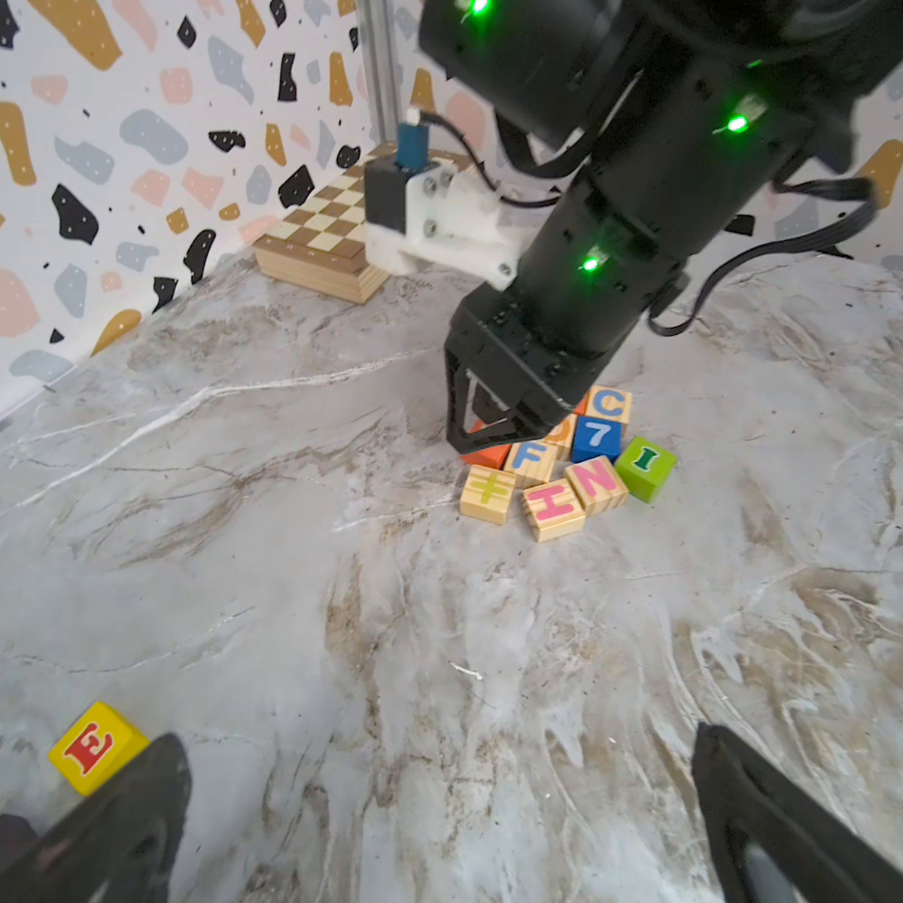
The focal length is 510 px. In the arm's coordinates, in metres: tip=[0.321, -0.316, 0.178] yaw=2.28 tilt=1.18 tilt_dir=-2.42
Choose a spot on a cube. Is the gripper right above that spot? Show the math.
Cube: at (597, 434)
Going straight down, the gripper lands at: (466, 860)
Offset right in the picture: about 0.096 m
Offset up in the picture: about 0.214 m
Picture right, in the arm's axes = (cos(yaw), sin(yaw)) = (cos(2.28), sin(2.28)) = (-0.651, 0.759)
Picture up, in the arm's axes = (-sin(yaw), cos(yaw)) = (-0.759, -0.651)
Move = offset right * picture right + offset up * picture up = 0.096 * (-0.651, 0.759) + 0.214 * (-0.759, -0.651) = (-0.225, -0.066) m
Goal = tip + move = (0.321, -0.316) + (-0.225, -0.066) = (0.096, -0.382) m
Distance to move = sqrt((-0.225)^2 + (-0.066)^2) = 0.234 m
Lined up (within 0.02 m)? 0.234 >= 0.02, so no
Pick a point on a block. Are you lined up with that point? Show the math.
Block: at (99, 744)
Going straight down, the gripper lands at: (466, 860)
Offset right in the picture: about -0.170 m
Offset up in the picture: about 0.042 m
Picture right, in the arm's axes = (cos(yaw), sin(yaw)) = (cos(2.28), sin(2.28)) = (-0.651, 0.759)
Picture up, in the arm's axes = (-sin(yaw), cos(yaw)) = (-0.759, -0.651)
Move = offset right * picture right + offset up * picture up = -0.170 * (-0.651, 0.759) + 0.042 * (-0.759, -0.651) = (0.079, -0.156) m
Goal = tip + move = (0.321, -0.316) + (0.079, -0.156) = (0.400, -0.472) m
Distance to move = sqrt(0.079^2 + (-0.156)^2) = 0.175 m
Lined up (within 0.02 m)? 0.175 >= 0.02, so no
